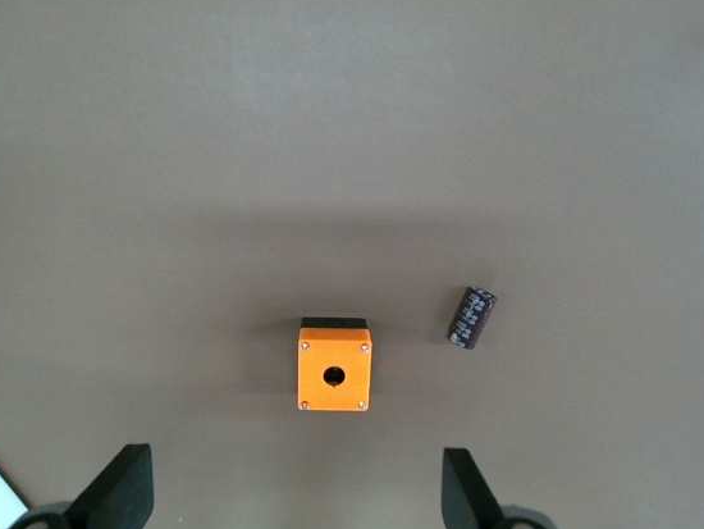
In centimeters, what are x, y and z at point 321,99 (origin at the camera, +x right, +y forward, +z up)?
(-2.9, 47.8, 15.8)

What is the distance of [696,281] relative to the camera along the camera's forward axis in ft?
1.793

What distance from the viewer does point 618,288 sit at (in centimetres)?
54.5

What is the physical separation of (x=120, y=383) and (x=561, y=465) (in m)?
0.531

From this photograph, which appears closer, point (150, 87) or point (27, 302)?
point (150, 87)

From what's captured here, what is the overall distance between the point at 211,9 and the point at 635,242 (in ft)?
1.583

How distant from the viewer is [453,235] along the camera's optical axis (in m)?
0.519

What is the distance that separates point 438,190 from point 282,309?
20.5cm

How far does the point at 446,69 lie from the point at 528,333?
29.2cm

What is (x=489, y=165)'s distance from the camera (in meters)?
0.503

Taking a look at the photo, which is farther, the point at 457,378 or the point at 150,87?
the point at 457,378

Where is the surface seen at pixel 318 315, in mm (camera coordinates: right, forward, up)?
(-37, 535, -56)

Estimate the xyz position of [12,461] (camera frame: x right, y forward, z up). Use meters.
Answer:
(-0.406, 0.566, -0.236)

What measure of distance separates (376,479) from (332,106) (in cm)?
43.2

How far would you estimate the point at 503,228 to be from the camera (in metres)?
0.520

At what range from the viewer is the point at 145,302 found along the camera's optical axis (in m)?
0.522

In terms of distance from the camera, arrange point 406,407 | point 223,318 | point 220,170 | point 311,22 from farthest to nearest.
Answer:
1. point 406,407
2. point 223,318
3. point 220,170
4. point 311,22

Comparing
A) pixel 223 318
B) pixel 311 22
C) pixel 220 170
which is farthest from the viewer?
pixel 223 318

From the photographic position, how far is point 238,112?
47.7cm

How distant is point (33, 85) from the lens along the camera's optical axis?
460 millimetres

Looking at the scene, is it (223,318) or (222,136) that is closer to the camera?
(222,136)

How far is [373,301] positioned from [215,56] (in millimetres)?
287

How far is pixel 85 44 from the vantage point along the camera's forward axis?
1.488 feet
